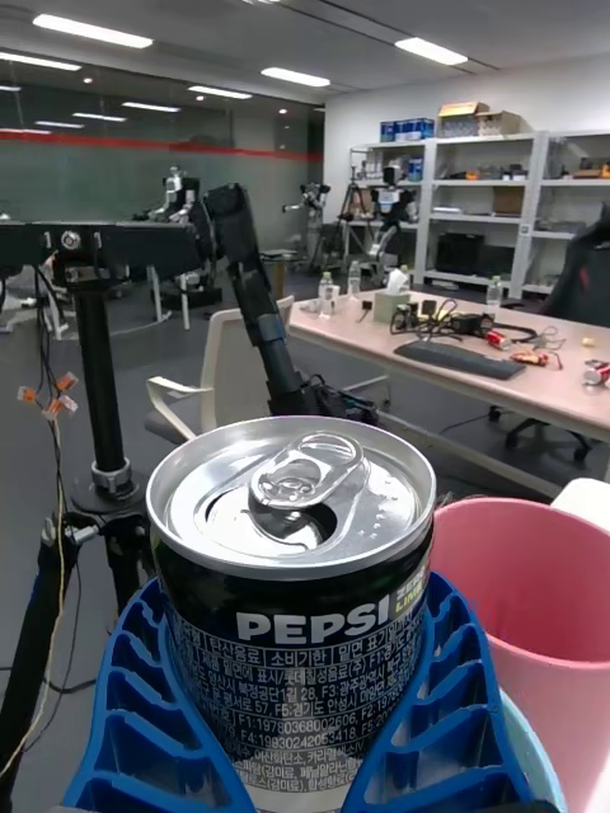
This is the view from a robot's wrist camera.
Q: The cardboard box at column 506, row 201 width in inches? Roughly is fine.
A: It's about 14 inches across.
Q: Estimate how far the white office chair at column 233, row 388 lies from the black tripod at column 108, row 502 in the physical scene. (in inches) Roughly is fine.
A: It comes to 50 inches.
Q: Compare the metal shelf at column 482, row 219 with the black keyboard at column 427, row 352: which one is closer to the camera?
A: The black keyboard, by the look of it.
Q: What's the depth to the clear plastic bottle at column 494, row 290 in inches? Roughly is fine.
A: It's roughly 89 inches from the lens.
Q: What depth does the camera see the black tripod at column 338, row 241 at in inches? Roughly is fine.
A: Estimated at 299 inches.
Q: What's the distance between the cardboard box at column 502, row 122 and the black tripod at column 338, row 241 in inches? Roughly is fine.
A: It comes to 103 inches.
